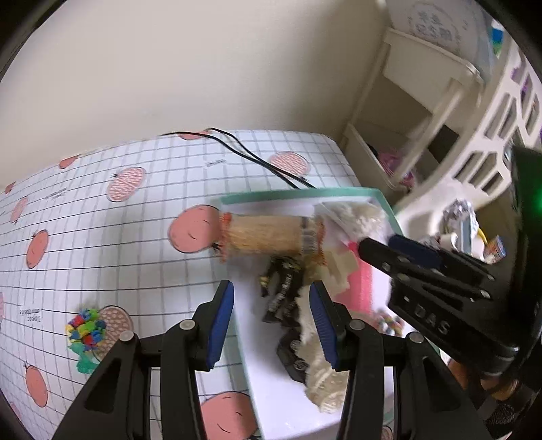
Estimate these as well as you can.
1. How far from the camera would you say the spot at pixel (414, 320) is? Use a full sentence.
Seen from the camera, the spot at pixel (414, 320) lies at a depth of 77 millimetres.
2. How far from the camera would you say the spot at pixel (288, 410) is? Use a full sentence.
Seen from the camera, the spot at pixel (288, 410) lies at a depth of 150 millimetres.
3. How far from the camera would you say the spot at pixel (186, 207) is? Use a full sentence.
Seen from the camera, the spot at pixel (186, 207) lies at a depth of 252 millimetres.
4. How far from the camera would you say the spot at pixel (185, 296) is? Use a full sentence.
Seen from the camera, the spot at pixel (185, 296) lies at a depth of 198 millimetres.
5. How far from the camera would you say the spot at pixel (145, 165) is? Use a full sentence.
Seen from the camera, the spot at pixel (145, 165) lies at a depth of 278 millimetres.
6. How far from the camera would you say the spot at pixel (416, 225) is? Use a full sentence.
Seen from the camera, the spot at pixel (416, 225) lies at a depth of 292 millimetres.
